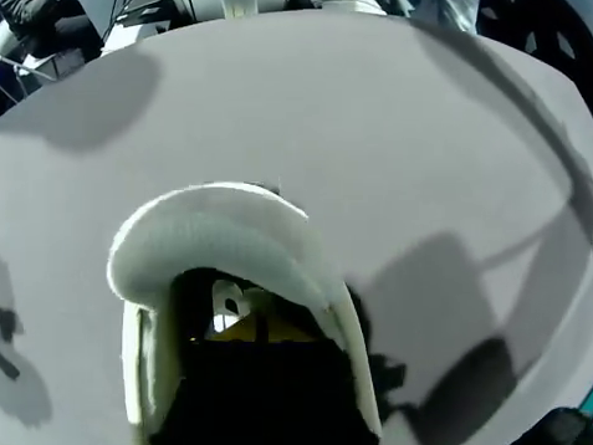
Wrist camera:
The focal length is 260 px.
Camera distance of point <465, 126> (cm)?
19.6

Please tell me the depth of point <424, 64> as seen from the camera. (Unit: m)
0.213

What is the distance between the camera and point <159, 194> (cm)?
16.5

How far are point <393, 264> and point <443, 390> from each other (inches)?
4.3

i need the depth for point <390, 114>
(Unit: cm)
19.1

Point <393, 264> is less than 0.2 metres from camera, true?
Yes.

